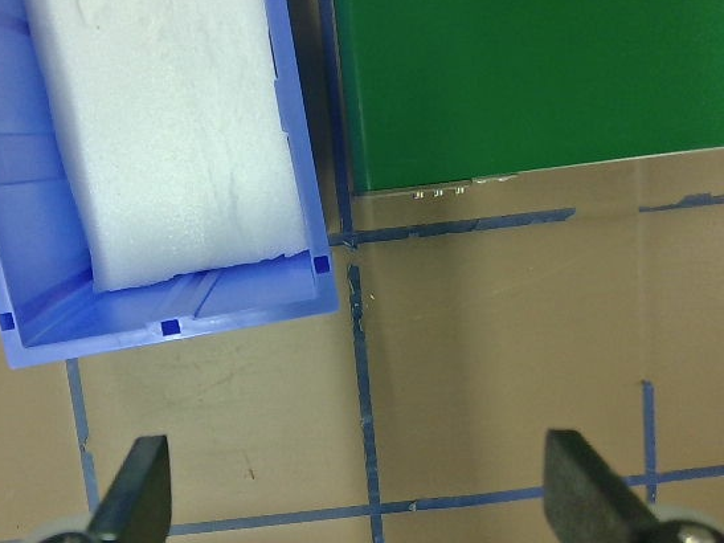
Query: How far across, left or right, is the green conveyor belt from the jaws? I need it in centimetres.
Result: 12 right
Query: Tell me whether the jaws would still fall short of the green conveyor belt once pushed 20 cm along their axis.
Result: Yes
